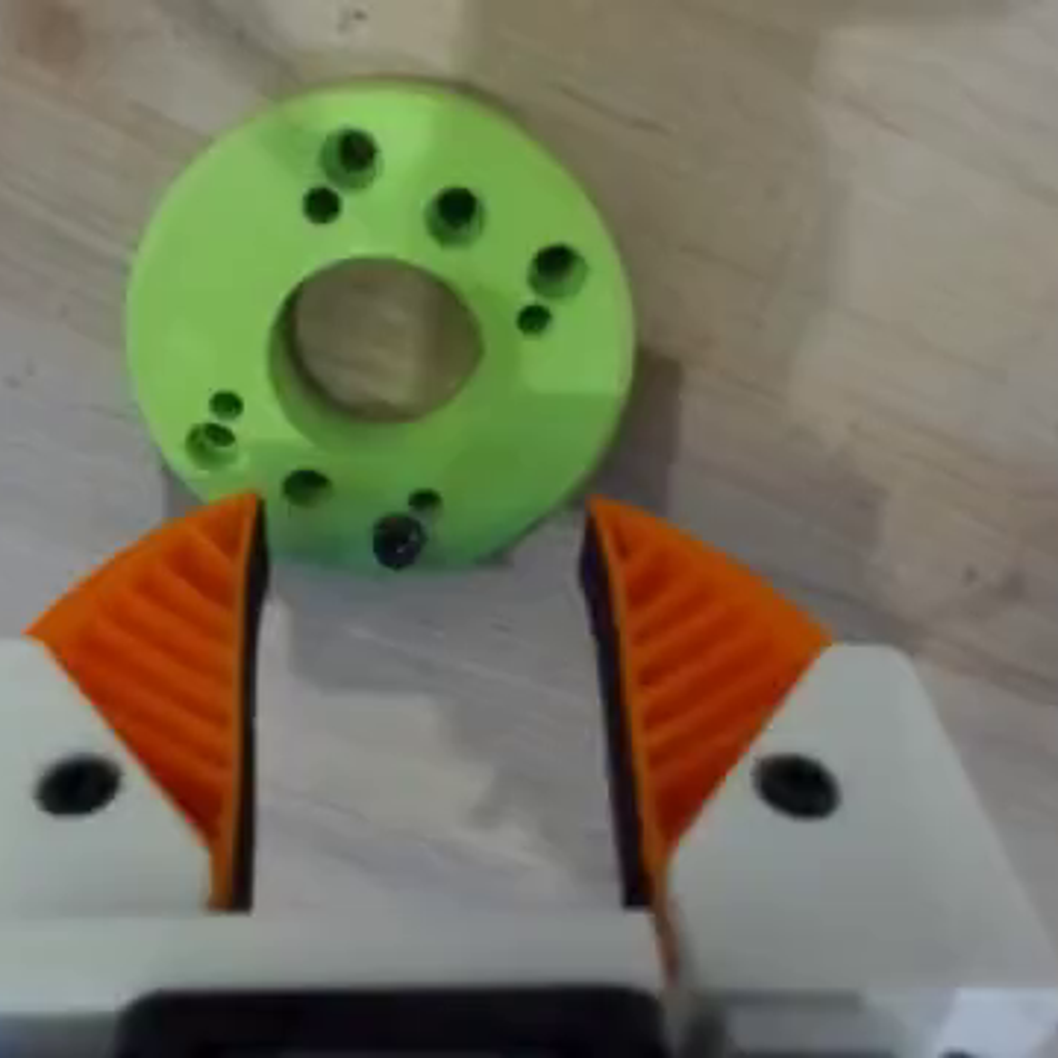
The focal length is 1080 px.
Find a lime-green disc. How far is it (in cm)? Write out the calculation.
Location: (380, 171)
Edge pixels: (204, 155), (555, 506)
Size in pixels = sqrt((555 - 204)^2 + (506 - 155)^2) = 496 px
Real size ≈ 8.5 cm
Distance from the camera = focal length * real size / size in pixels = 1080 * 8.5 / 496 = 18.5 cm
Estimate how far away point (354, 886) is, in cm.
27.4
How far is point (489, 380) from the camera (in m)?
0.19
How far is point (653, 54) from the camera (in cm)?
18.1
